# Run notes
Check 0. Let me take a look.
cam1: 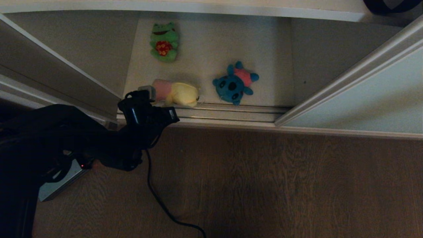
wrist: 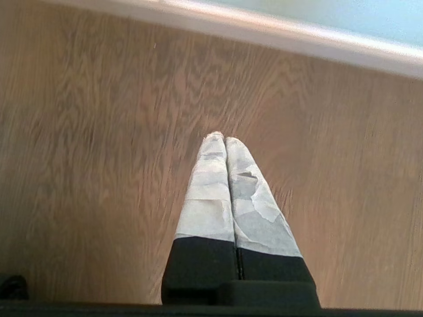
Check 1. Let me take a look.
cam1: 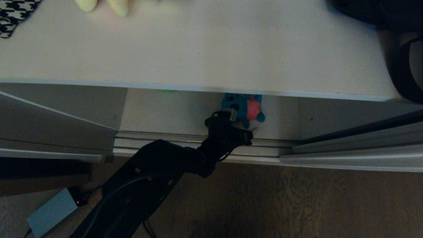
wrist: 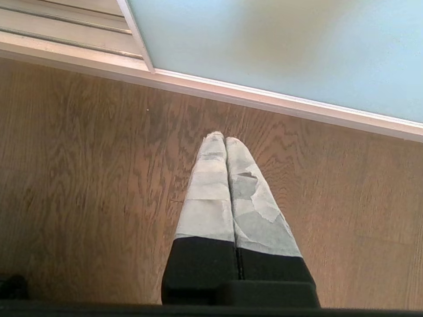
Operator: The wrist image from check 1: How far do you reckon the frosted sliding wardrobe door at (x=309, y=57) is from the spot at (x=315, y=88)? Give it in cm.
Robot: 10.3
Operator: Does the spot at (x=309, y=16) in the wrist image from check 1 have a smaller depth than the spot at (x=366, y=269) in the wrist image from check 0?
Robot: Yep
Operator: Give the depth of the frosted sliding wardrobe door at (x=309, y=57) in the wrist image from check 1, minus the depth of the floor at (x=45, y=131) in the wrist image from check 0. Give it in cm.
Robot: -20.2
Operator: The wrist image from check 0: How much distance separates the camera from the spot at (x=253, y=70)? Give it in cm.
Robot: 58.6
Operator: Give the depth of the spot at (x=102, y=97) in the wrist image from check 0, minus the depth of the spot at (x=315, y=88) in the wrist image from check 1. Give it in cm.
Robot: 12.0
